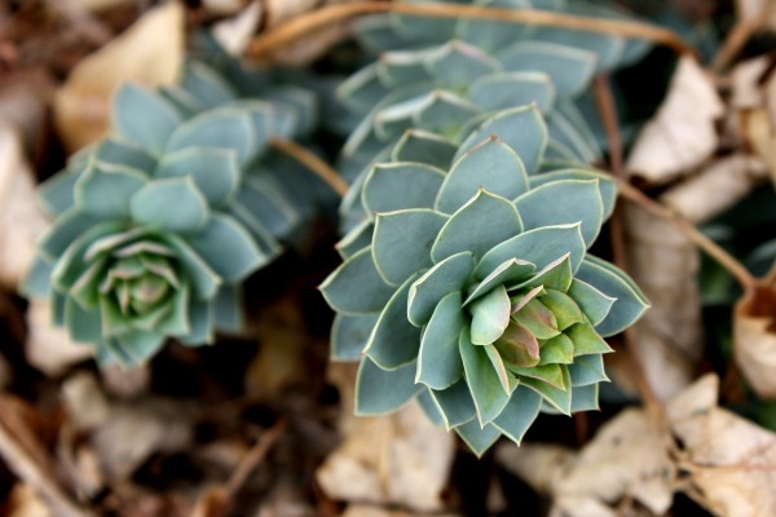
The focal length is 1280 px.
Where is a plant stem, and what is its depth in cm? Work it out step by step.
Position in the image: (691, 234)
Endpoints: (618, 180), (757, 284)
Size in the image = √((757 − 618)² + (284 − 180)²) = 174 px
Physical size ≈ 4.1 cm
Distance = focal length × physical size / size in the image = 1280 × 4.1 / 174 = 30.2 cm
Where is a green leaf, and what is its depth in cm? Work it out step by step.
Position in the image: (537, 248)
Endpoints: (477, 264), (583, 239)
Size in the image = √((583 − 477)² + (264 − 239)²) = 109 px
Physical size ≈ 2.1 cm
Distance = focal length × physical size / size in the image = 1280 × 2.1 / 109 = 24.7 cm
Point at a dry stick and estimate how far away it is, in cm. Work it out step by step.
Position in the image: (618, 233)
Endpoints: (600, 75), (665, 429)
Size in the image = √((665 − 600)² + (429 − 75)²) = 360 px
Physical size ≈ 8.9 cm
Distance = focal length × physical size / size in the image = 1280 × 8.9 / 360 = 31.6 cm
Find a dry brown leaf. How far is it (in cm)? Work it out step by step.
Position in the image: (669, 301)
Endpoints: (653, 216), (674, 394)
Size in the image = √((674 − 653)² + (394 − 216)²) = 179 px
Physical size ≈ 4.3 cm
Distance = focal length × physical size / size in the image = 1280 × 4.3 / 179 = 30.7 cm
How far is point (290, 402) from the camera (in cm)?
34.1
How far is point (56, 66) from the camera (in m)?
0.365
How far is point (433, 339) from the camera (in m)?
0.245
